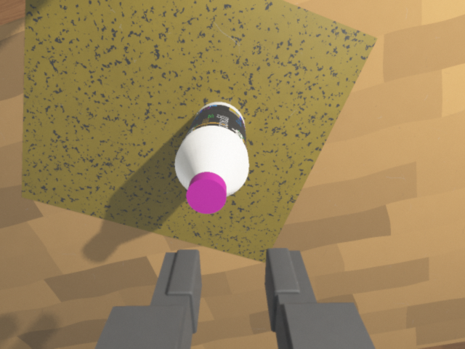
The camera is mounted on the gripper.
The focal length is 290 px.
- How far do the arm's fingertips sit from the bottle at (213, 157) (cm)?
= 12.3
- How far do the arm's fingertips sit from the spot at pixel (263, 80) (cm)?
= 27.6
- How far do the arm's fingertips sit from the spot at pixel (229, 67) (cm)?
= 27.7
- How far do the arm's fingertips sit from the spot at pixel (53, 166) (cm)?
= 37.9
